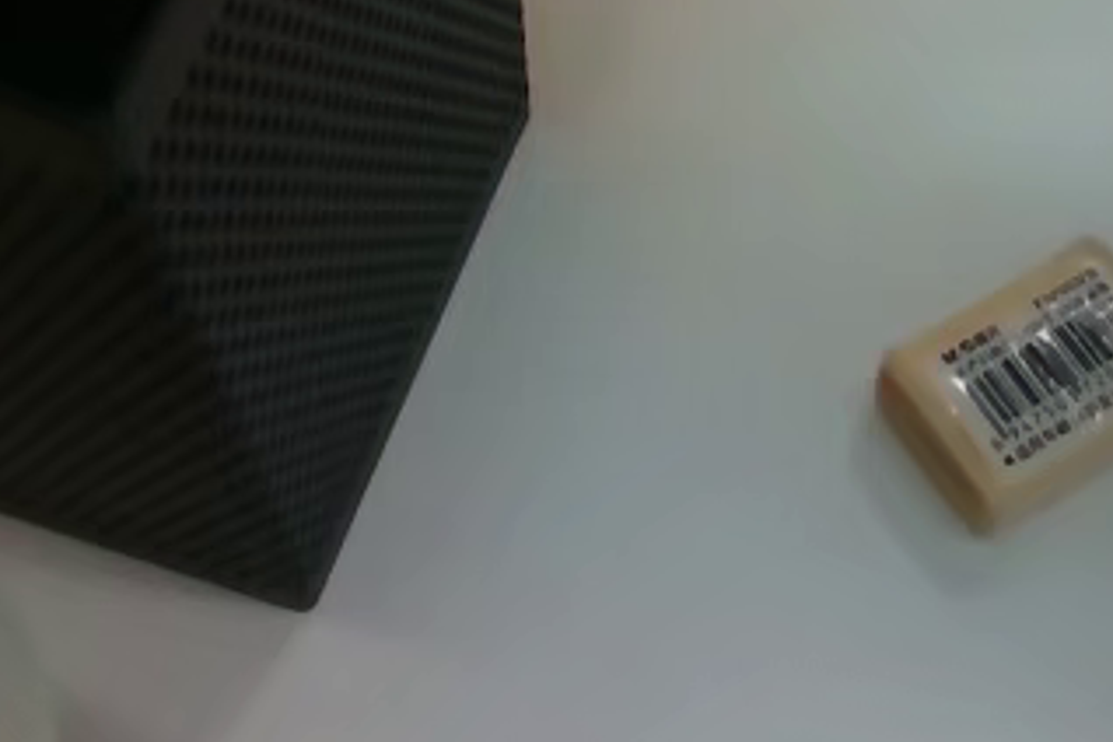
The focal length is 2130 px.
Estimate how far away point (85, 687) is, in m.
0.236
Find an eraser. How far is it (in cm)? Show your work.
Position in the image: (1062, 372)
Opposite edges: (985, 299), (1095, 470)
Apparent size = sqrt((1095 - 985)^2 + (470 - 299)^2) = 203 px
Real size: about 2.3 cm
Distance = focal length * real size / apparent size = 2130 * 2.3 / 203 = 24.1 cm
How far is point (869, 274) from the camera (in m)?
0.265
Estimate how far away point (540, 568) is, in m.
0.244
